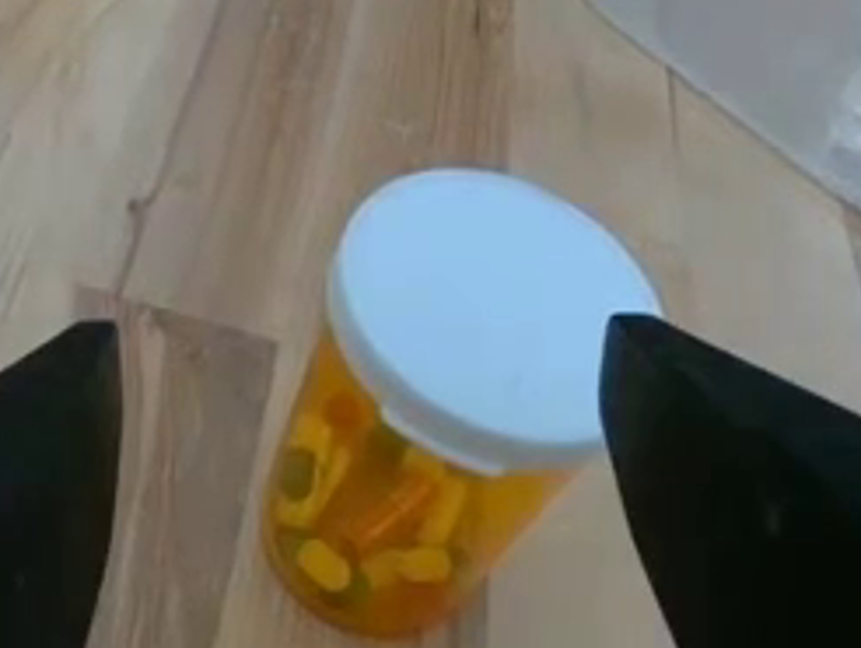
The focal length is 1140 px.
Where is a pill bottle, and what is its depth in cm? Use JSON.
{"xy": [446, 429], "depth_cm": 14.2}
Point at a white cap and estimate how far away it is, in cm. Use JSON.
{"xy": [484, 278], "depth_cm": 15.6}
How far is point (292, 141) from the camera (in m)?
0.265
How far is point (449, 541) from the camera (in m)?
0.161
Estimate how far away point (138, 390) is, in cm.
21.1
